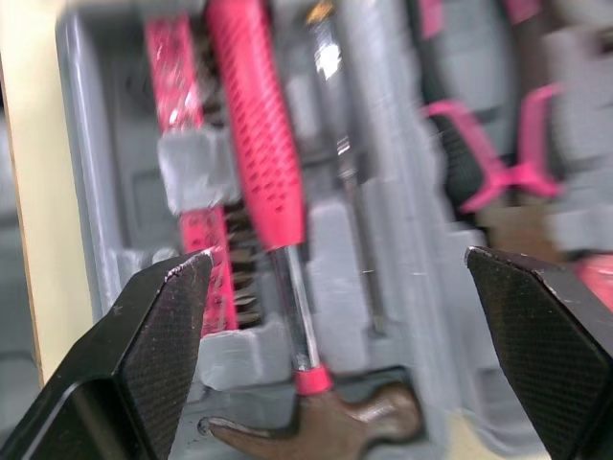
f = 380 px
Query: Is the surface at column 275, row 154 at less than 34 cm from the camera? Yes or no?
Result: Yes.
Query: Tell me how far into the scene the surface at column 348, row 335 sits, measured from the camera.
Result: 14 cm from the camera.
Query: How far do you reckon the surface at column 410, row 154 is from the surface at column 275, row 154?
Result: Roughly 5 cm.
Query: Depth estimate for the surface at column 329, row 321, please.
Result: I'd say 14 cm.
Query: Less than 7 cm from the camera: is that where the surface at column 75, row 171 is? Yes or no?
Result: No.
